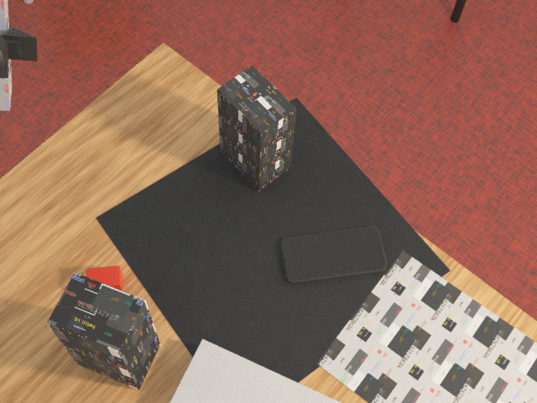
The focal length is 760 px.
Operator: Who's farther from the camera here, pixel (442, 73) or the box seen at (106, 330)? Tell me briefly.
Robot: It's pixel (442, 73).
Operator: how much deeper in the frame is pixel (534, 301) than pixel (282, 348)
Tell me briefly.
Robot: Just about 38.5 inches.
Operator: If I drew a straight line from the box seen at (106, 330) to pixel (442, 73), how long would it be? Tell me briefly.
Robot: Approximately 68.3 inches.
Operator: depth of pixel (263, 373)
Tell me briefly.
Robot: Roughly 38.5 inches from the viewpoint.
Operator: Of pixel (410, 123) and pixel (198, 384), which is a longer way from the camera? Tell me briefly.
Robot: Pixel (410, 123) is deeper.
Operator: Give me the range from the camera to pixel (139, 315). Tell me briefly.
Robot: 34.3 inches from the camera.
